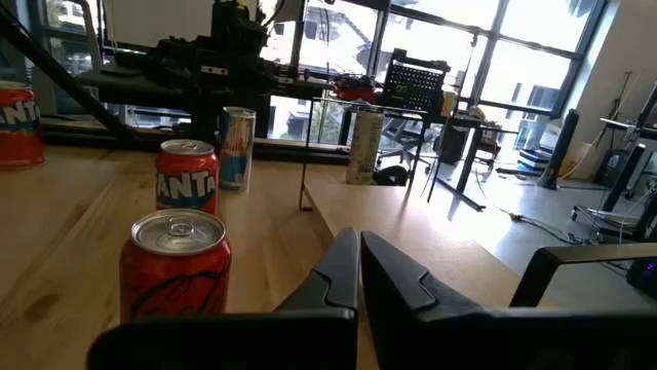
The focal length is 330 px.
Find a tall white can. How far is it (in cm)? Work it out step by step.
Pixel: (368, 127)
Endpoints: (351, 143), (378, 148)
Span in the image = √((378 - 351)² + (148 - 143)²) = 27 px
True span ≈ 5.6 cm
Depth = focal length × true span / span in the image = 330 × 5.6 / 27 = 68.4 cm
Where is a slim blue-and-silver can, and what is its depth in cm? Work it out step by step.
Pixel: (238, 117)
Endpoints: (231, 190), (239, 107)
Span in the image = √((239 - 231)² + (190 - 107)²) = 83 px
True span ≈ 13.9 cm
Depth = focal length × true span / span in the image = 330 × 13.9 / 83 = 55.3 cm
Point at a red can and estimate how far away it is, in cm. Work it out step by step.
Pixel: (22, 142)
Endpoints: (22, 83), (22, 167)
Span in the image = 167 - 83 = 84 px
True span ≈ 12.2 cm
Depth = focal length × true span / span in the image = 330 × 12.2 / 84 = 47.9 cm
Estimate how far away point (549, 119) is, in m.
4.725
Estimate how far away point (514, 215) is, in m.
3.146
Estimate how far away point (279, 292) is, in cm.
35.7
